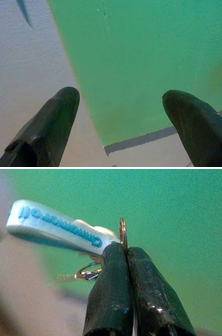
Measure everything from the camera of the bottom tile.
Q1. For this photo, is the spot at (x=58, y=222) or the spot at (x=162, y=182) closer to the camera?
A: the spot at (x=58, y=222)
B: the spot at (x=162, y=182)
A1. A

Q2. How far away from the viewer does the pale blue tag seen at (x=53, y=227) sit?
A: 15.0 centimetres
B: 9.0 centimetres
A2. B

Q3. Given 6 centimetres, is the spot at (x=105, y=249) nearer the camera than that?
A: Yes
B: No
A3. B

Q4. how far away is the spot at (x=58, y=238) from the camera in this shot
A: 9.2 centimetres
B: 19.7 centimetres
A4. A

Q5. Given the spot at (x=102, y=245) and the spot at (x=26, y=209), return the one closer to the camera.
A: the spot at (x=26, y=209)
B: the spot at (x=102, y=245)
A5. A

